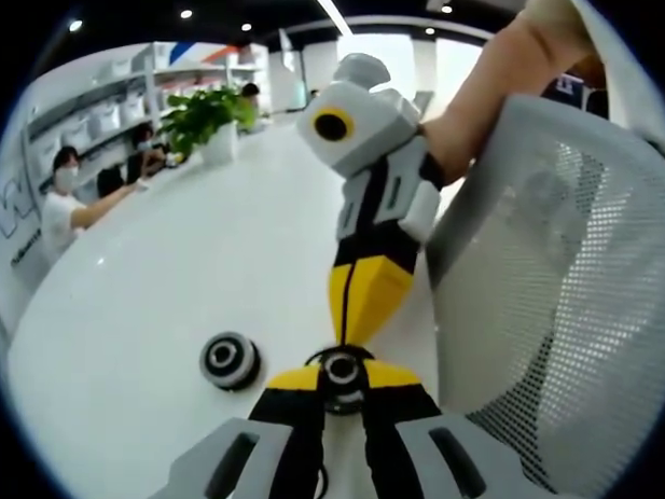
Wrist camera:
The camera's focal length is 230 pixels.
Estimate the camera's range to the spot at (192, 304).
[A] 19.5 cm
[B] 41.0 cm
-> A
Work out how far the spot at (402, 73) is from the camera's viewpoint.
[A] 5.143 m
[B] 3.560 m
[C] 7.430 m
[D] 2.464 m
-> B
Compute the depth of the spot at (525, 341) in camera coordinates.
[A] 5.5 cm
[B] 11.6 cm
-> B
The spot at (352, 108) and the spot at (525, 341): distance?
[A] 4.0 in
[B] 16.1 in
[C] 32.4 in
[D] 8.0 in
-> D
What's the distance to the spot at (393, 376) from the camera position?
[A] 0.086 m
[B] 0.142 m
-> A
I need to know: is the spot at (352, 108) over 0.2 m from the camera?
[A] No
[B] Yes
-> A
